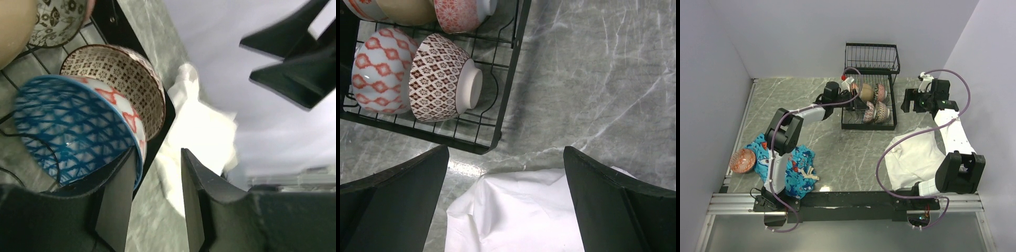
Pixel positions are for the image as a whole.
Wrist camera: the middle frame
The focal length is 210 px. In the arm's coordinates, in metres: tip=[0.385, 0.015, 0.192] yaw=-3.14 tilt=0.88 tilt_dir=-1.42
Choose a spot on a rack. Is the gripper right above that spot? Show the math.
Rack: at (508, 89)
Where the gripper would land: (530, 136)
Offset right in the picture ≈ -0.027 m
Offset up in the picture ≈ 0.068 m
Picture right, in the arm's axes = (cos(yaw), sin(yaw)) = (cos(-3.14), sin(-3.14)) = (-1.000, -0.002)
Picture up, in the arm's axes = (-sin(yaw), cos(yaw)) = (0.002, -1.000)
Move = offset right · picture right + offset up · picture up = -0.027 · (-1.000, -0.002) + 0.068 · (0.002, -1.000) = (0.027, -0.068) m
Goal = tip + move = (0.385, 0.015) + (0.027, -0.068) = (0.412, -0.053) m
Length of the move = √(0.027² + (-0.068)²) = 0.073 m
Lined up (within 0.02 m)? 0.073 ≥ 0.02, so no
